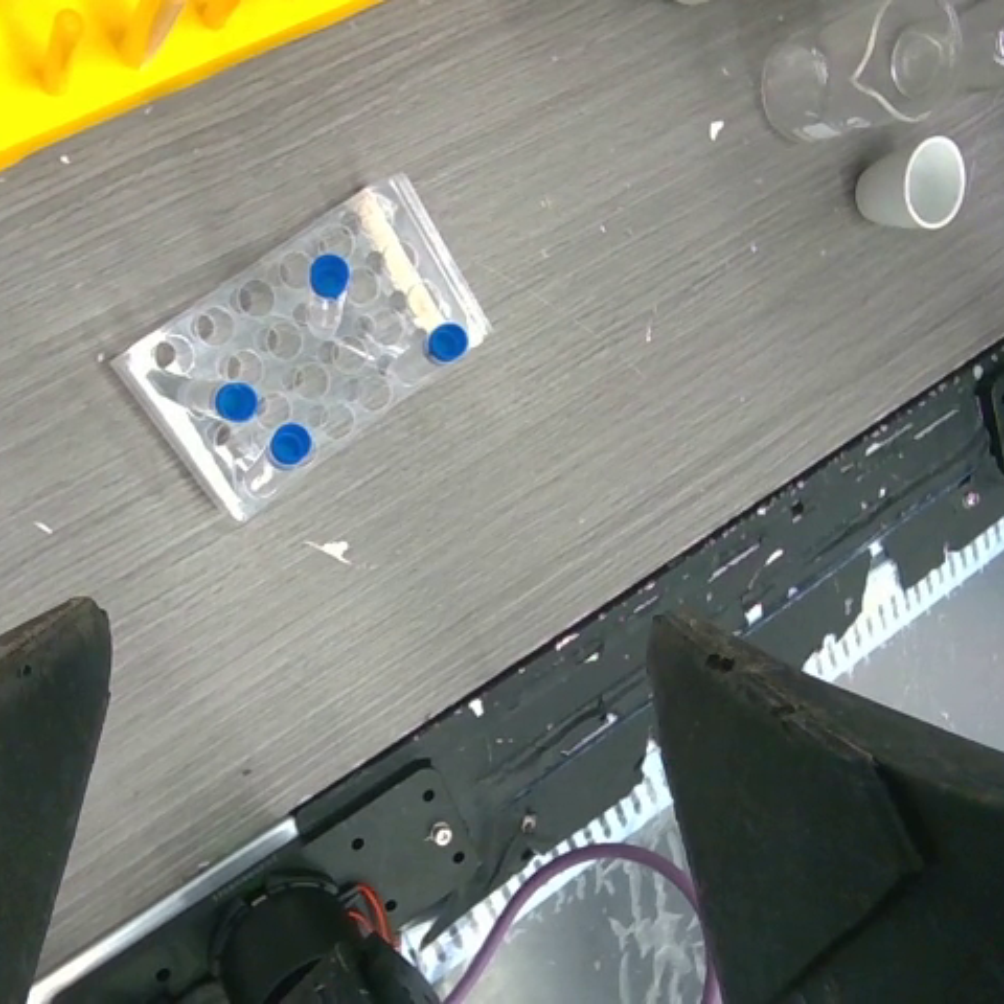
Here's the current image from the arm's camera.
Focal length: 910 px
Which one is closer to the lens, the white cup at <910, 187> or the blue cap at <327, 270>, in this image? blue cap
the white cup at <910, 187>, width
Give it in centimetres. Just the number. 5.2
